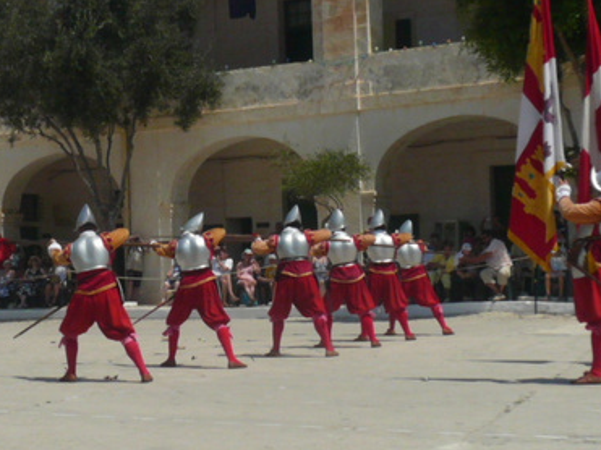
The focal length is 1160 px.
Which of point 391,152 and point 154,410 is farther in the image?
point 391,152

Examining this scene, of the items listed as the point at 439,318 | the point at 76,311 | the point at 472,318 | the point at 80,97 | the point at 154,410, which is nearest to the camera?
the point at 154,410

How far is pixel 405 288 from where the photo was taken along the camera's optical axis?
16333 millimetres

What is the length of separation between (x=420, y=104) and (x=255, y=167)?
6027 mm

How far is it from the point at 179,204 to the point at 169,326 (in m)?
14.1

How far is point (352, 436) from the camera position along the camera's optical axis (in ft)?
22.7

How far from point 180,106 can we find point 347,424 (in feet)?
57.3

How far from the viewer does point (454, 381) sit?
9867mm

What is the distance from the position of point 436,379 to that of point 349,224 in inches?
515

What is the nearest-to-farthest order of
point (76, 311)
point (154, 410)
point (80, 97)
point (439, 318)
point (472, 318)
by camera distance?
point (154, 410)
point (76, 311)
point (439, 318)
point (472, 318)
point (80, 97)

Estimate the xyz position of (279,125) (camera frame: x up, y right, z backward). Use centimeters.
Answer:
(204, -45, -2404)

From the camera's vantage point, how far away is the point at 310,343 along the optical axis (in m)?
14.8

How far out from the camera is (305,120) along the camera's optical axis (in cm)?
2379

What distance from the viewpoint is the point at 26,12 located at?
23561mm

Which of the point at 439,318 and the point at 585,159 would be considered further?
the point at 439,318

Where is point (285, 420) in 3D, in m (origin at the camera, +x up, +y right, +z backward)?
(-1.28, -0.10, -7.64)

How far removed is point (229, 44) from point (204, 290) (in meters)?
17.0

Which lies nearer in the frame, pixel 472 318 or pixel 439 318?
pixel 439 318

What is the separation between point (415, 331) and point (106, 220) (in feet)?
33.9

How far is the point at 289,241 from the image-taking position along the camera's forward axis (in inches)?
494

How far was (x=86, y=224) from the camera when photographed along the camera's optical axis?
10.6m

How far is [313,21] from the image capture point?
77.6ft

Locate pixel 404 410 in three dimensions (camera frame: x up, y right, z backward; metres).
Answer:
(-1.26, 0.69, -8.00)
